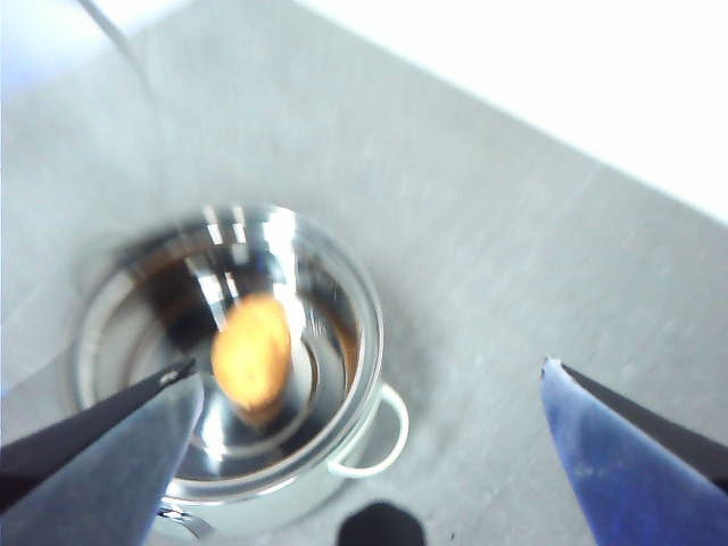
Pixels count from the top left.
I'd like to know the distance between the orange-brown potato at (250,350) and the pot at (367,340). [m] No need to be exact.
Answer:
Somewhere around 0.10 metres.
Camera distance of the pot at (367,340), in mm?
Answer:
Approximately 393 millimetres.
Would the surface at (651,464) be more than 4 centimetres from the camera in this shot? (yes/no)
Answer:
Yes
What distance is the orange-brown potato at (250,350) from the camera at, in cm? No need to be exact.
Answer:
42 centimetres, roughly.
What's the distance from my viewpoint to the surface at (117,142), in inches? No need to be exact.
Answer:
The surface at (117,142) sits about 26 inches away.
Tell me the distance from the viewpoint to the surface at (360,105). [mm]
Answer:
Its depth is about 741 millimetres.
